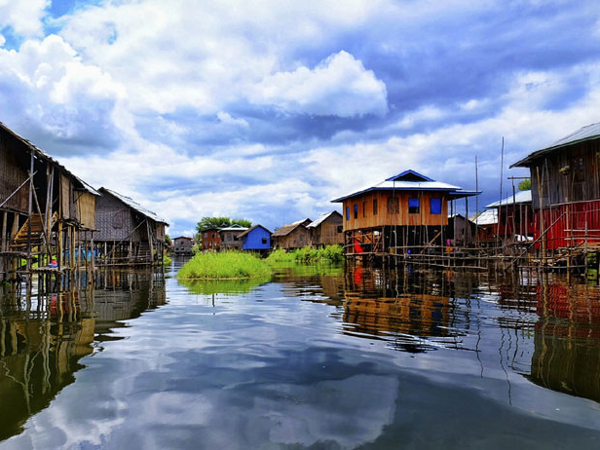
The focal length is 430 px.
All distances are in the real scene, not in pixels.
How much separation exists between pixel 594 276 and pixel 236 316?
17.1m

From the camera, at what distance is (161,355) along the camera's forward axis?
18.4 feet

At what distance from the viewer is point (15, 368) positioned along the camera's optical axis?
191 inches

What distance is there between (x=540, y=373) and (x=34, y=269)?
48.2 ft

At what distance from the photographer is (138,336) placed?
22.4 ft

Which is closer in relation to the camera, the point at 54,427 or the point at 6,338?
the point at 54,427

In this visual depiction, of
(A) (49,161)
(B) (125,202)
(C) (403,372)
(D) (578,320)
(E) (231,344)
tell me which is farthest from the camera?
(B) (125,202)

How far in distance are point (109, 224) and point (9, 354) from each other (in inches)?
1191

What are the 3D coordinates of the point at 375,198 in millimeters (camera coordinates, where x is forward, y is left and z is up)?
(30902, -5419, 1916)

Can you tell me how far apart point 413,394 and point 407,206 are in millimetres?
27316

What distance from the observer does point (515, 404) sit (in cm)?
368

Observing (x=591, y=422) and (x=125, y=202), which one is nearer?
(x=591, y=422)

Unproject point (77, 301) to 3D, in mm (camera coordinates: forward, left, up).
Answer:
(11352, 5841, -2009)

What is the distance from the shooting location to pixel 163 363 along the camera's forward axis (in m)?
5.17

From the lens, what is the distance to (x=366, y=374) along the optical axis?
4.62 meters

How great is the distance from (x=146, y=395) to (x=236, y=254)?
1851 cm

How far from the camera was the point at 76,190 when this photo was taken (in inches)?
880

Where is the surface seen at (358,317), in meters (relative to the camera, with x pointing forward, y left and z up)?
(8.51, -1.16, -1.82)

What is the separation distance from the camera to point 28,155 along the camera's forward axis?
1736 cm

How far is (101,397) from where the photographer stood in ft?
13.1

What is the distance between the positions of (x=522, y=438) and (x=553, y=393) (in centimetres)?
110

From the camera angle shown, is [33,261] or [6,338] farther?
[33,261]

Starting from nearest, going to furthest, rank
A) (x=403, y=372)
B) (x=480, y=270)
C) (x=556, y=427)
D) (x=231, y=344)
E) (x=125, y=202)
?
(x=556, y=427) < (x=403, y=372) < (x=231, y=344) < (x=480, y=270) < (x=125, y=202)
